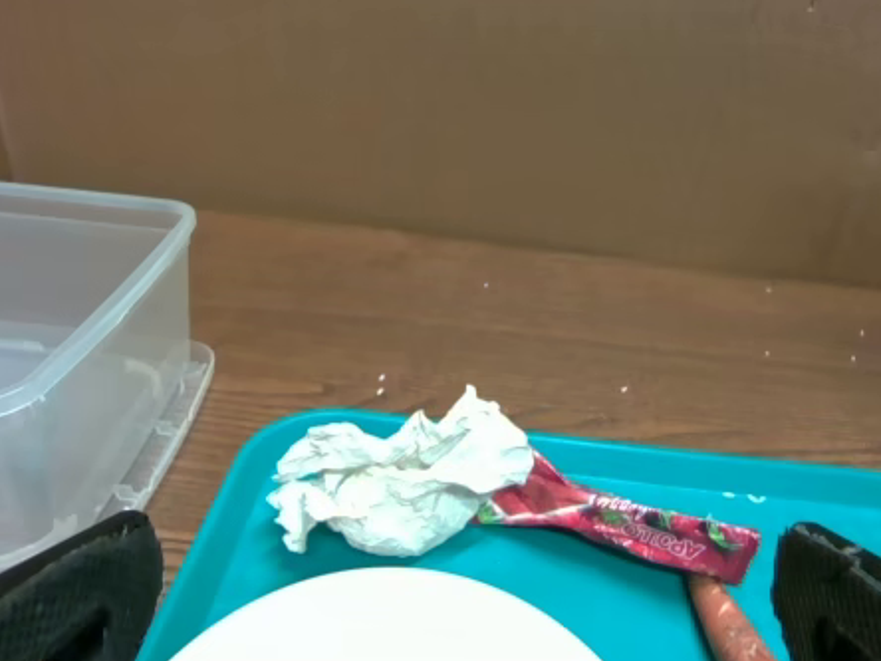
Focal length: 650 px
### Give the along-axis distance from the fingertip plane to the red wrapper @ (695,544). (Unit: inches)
About 5.5 in.

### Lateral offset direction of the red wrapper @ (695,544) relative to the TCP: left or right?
Right.

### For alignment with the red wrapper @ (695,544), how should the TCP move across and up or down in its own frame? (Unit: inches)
Right 3.9 in and down 5.6 in.

